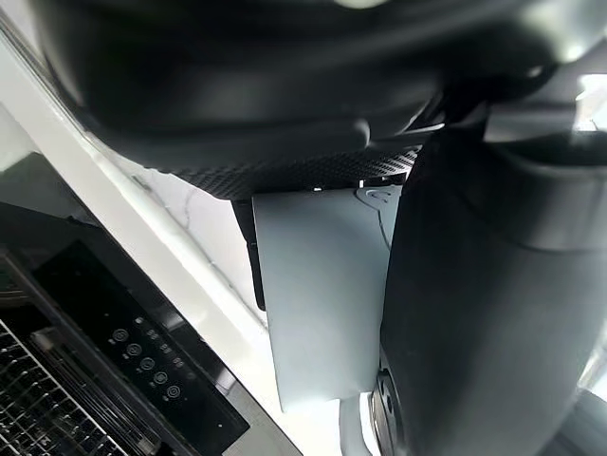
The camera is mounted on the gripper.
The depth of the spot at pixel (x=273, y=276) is 84 mm.
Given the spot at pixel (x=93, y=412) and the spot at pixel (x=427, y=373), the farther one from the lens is the spot at pixel (x=93, y=412).
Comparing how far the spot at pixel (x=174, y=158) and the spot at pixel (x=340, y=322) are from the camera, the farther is the spot at pixel (x=340, y=322).
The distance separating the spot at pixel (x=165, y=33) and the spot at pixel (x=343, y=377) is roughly 89 mm.
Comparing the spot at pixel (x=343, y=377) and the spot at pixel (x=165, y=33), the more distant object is the spot at pixel (x=343, y=377).
